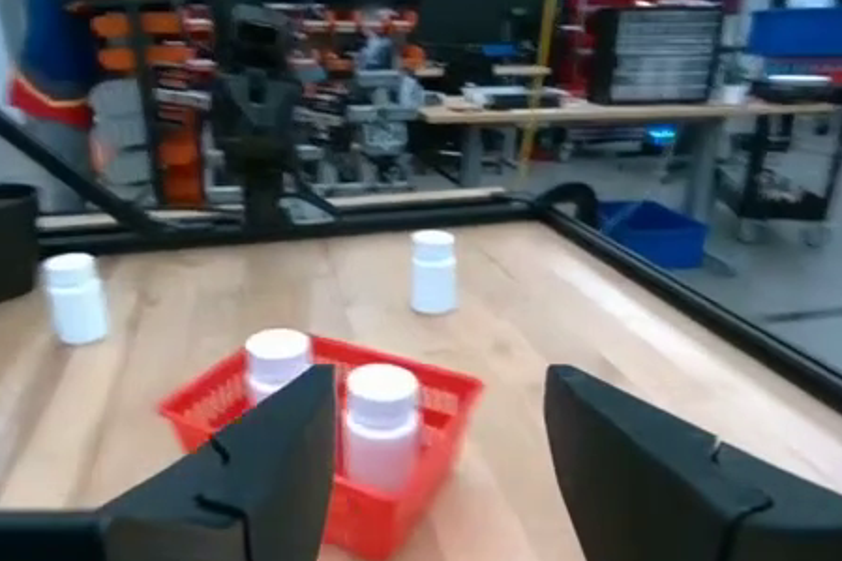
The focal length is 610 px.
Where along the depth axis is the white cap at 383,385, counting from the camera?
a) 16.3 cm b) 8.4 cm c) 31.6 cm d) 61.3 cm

c

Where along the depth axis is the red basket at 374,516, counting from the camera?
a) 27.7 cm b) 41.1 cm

a

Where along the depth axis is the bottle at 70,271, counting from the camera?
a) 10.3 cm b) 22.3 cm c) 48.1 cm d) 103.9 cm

c

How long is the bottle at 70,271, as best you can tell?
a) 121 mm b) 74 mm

b

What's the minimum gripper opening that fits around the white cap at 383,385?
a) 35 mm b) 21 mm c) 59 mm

a

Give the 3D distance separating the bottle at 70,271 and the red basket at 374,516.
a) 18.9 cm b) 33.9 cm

b

